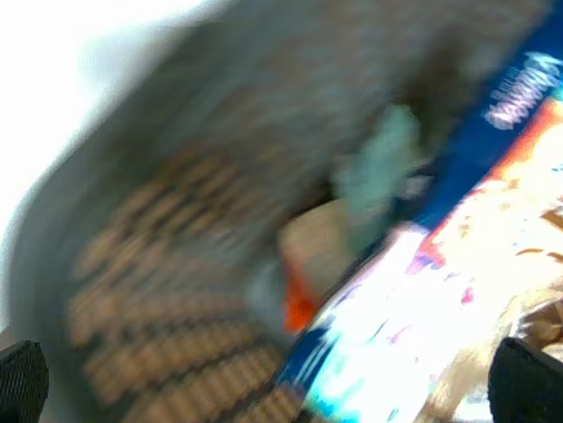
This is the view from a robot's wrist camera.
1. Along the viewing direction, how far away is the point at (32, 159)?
I'd say 36.8 centimetres.
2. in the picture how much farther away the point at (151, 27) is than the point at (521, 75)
Depth difference is 12.7 centimetres.
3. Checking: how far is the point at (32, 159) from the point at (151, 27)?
Looks like 16.2 centimetres.
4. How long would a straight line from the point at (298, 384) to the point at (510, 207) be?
Estimated: 15.7 centimetres.
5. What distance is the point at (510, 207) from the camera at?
The depth is 24.9 centimetres.
